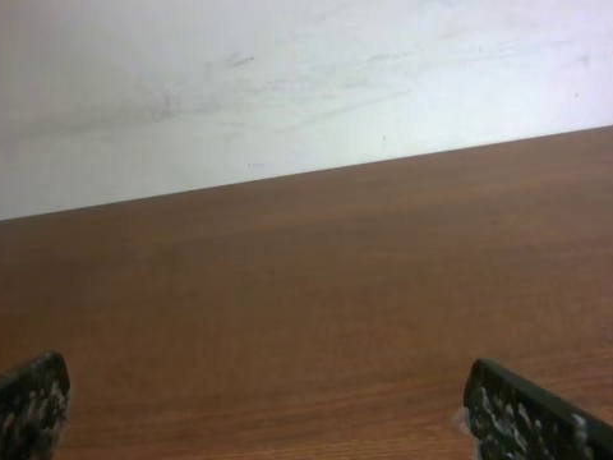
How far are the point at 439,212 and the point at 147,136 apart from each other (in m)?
0.41

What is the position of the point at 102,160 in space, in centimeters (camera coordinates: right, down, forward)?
(-30.3, -10.3, 59.4)

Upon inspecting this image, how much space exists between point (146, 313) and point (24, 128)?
0.38 metres

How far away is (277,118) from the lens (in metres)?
0.58

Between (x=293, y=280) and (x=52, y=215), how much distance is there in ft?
1.46

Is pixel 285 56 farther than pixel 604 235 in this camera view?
Yes

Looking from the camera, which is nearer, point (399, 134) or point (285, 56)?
point (285, 56)

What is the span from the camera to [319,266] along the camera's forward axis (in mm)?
419

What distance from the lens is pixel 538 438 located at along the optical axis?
76 millimetres

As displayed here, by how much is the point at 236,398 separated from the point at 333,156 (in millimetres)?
406

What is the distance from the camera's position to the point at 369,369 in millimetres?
302

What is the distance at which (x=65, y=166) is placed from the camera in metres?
0.59

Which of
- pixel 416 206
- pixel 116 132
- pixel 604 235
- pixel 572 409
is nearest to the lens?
pixel 572 409

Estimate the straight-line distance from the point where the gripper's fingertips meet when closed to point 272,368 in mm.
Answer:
230

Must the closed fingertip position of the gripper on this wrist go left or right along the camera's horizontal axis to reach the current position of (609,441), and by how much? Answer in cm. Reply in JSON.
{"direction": "right", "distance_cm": 5.3}

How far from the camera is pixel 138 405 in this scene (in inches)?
11.67

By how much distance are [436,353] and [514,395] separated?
0.785ft

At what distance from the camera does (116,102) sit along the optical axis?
556 millimetres

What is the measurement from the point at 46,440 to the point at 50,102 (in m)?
0.60

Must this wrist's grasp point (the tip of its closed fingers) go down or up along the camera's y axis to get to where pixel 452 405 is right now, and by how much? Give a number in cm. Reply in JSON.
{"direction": "down", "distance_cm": 7.9}

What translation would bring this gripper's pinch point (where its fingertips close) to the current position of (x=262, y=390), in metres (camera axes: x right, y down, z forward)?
(-0.024, 0.082, 0.203)

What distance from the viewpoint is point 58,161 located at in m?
0.59

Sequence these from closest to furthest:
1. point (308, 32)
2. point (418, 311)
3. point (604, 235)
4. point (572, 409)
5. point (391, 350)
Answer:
point (572, 409) < point (391, 350) < point (418, 311) < point (604, 235) < point (308, 32)

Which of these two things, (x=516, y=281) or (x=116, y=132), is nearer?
(x=516, y=281)

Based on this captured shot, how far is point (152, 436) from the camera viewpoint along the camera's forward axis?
27.3 cm

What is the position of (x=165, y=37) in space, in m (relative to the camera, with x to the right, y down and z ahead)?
(-0.183, -0.248, 0.521)

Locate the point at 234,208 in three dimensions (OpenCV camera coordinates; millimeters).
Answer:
(-98, -28, 552)
